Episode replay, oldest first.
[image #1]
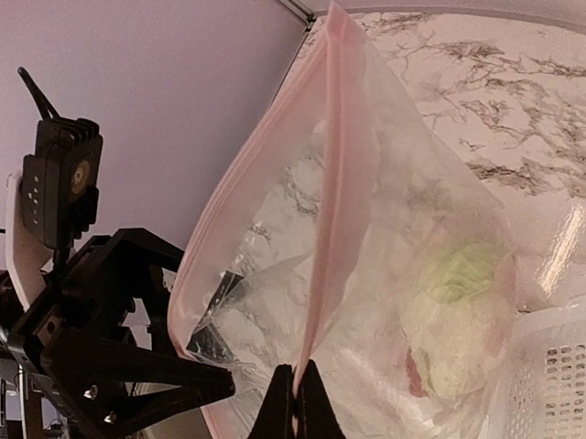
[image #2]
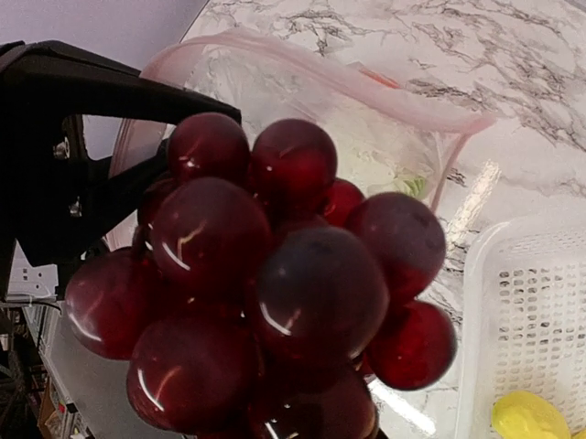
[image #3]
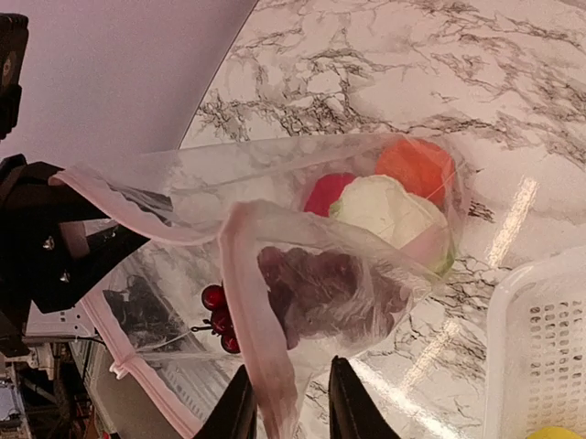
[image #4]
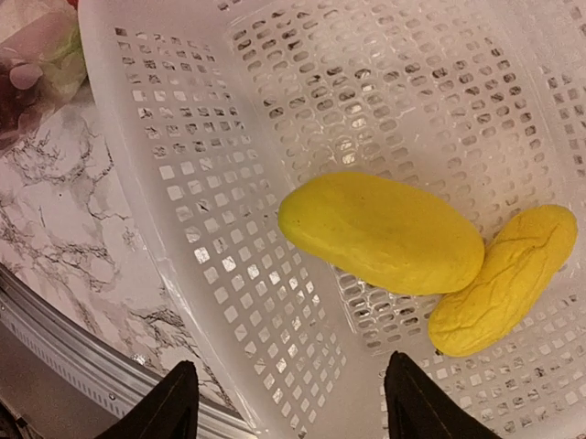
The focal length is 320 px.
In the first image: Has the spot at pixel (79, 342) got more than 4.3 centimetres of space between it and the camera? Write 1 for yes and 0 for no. 1
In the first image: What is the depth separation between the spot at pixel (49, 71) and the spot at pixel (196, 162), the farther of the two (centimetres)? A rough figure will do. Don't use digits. twenty-four centimetres
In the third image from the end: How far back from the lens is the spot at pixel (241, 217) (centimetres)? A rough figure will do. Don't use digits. seven centimetres
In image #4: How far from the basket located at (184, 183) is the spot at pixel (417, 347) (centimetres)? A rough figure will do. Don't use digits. twenty centimetres
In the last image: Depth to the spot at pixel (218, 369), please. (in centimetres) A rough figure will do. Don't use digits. thirteen centimetres
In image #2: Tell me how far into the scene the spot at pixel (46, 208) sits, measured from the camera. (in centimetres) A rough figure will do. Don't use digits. eight centimetres
